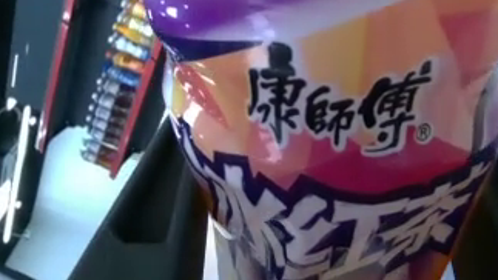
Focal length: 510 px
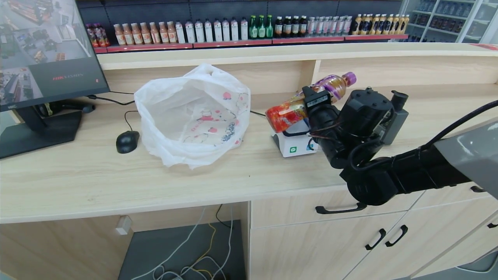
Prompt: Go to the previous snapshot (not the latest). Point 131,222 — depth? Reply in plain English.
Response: Close to 8.8 cm.

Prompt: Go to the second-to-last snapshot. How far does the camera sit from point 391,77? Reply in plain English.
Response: That's 6.3 cm.

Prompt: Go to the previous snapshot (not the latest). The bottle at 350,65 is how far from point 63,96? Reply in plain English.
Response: The distance is about 230.4 cm.

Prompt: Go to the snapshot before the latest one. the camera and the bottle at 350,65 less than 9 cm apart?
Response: Yes

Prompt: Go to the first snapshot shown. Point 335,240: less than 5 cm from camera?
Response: No

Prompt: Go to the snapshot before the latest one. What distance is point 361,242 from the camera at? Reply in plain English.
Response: I'd estimate 8.1 cm.

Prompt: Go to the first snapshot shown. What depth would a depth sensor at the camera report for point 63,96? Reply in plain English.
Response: 221.5 cm.

